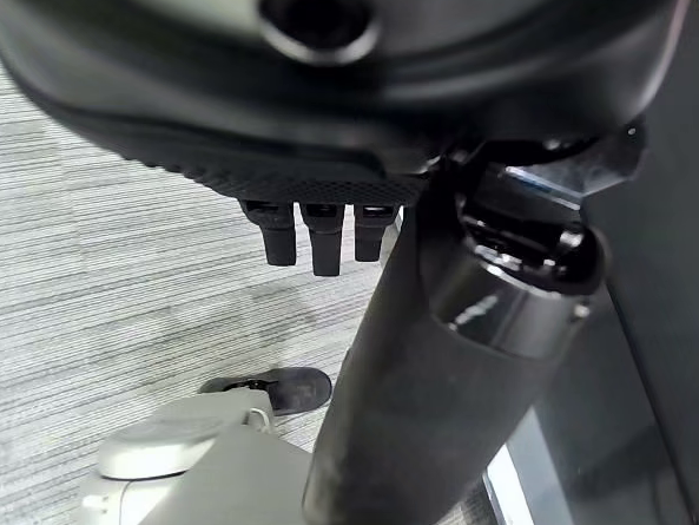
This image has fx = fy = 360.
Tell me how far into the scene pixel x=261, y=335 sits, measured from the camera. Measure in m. 0.548
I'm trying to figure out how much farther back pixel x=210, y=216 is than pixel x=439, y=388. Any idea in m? 0.494
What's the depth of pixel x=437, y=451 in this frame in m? 0.071
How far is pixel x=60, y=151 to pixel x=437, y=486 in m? 0.648
